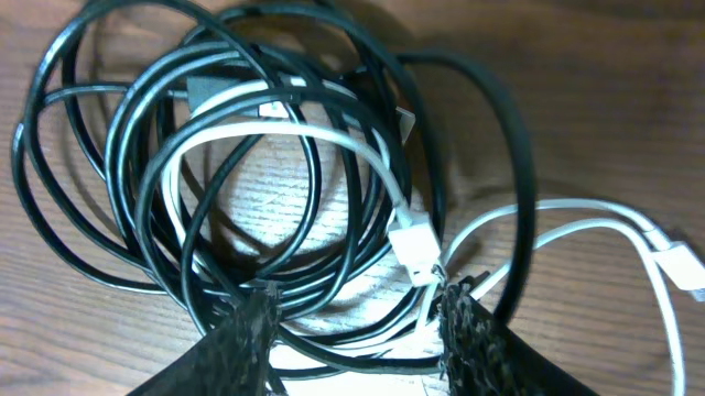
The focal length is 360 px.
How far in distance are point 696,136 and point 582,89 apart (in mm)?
41

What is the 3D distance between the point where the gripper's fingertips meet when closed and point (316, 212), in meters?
0.06

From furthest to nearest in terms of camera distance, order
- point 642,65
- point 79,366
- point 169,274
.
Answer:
1. point 79,366
2. point 169,274
3. point 642,65

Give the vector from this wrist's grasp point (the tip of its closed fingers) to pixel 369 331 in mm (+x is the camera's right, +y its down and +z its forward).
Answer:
(9, 23, 57)

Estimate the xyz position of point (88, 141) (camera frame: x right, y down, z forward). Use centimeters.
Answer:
(-11.3, -2.4, 15.3)

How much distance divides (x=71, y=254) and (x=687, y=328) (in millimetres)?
254

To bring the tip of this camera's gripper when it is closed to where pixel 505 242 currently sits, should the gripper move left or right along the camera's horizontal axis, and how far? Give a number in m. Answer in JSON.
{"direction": "right", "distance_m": 0.061}

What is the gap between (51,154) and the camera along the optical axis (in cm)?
16.3

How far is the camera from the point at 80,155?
16.1 centimetres

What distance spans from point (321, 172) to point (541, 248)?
91 mm

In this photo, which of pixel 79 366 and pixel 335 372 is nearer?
pixel 335 372

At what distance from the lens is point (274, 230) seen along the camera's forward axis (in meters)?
0.15

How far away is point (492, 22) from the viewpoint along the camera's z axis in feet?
0.40

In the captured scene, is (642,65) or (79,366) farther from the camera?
(79,366)

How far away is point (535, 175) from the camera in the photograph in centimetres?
13.2

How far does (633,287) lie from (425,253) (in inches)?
3.48

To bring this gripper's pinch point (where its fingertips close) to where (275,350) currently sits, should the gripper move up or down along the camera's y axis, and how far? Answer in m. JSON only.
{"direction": "down", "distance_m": 0.037}

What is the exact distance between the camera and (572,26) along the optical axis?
4.71 inches

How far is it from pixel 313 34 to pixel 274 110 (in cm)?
3.4

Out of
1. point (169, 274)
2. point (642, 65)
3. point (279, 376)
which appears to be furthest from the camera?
point (279, 376)

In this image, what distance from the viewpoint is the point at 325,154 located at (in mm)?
143

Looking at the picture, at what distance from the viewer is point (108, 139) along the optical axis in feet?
0.44

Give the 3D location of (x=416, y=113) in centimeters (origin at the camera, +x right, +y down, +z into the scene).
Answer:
(2.4, -2.9, 12.5)

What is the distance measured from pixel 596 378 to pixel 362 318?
0.10 metres

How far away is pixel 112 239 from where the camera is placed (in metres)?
0.17

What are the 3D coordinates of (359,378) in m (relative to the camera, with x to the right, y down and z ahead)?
(0.005, 0.084, 0.164)

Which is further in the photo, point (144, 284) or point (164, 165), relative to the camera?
point (144, 284)
